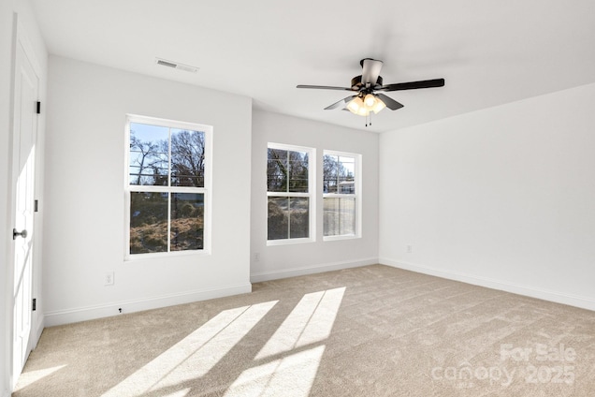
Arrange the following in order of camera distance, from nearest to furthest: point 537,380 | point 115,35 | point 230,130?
point 537,380 → point 115,35 → point 230,130

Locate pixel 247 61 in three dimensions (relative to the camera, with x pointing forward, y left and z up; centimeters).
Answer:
(307, 50, 136)

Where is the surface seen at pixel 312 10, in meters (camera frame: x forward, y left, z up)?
(2.25, -0.11, 1.37)

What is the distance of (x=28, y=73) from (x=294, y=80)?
232cm

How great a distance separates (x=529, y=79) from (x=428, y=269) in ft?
10.0

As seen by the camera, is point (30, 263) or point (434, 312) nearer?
point (30, 263)

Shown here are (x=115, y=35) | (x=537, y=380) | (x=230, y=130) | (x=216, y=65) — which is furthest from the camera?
(x=230, y=130)

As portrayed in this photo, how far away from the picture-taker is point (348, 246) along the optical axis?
561 cm

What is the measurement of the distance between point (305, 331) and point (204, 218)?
6.13 ft

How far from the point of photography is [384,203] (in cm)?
599

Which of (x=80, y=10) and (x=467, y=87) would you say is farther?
(x=467, y=87)

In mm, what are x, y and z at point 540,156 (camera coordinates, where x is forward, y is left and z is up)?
(3894, -3054, 523)

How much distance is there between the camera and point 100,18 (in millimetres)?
2385

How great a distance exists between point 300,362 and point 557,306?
323cm

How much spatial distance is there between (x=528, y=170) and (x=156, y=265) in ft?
15.5

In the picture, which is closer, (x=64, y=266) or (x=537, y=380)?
(x=537, y=380)

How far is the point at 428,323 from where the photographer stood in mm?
3031

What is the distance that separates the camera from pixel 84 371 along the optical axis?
215 centimetres

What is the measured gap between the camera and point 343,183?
573 cm

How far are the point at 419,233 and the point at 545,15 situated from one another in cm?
366

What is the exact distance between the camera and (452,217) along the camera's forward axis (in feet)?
16.0

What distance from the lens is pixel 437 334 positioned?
9.11 ft

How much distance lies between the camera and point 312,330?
2.86m
